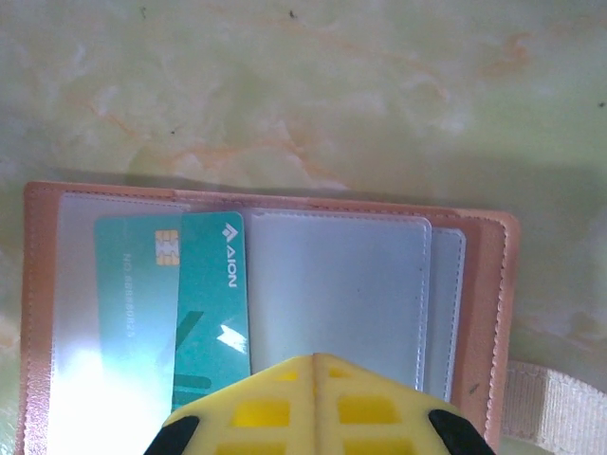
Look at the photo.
[INFO] pixel (130, 268) depth: 0.126 metres
[INFO] pixel (242, 27) distance to camera: 0.118 metres
[INFO] estimated depth of the open tan leather card holder at (493, 284): 0.104 metres
[INFO] the teal credit card at (213, 303) camera depth: 0.119 metres
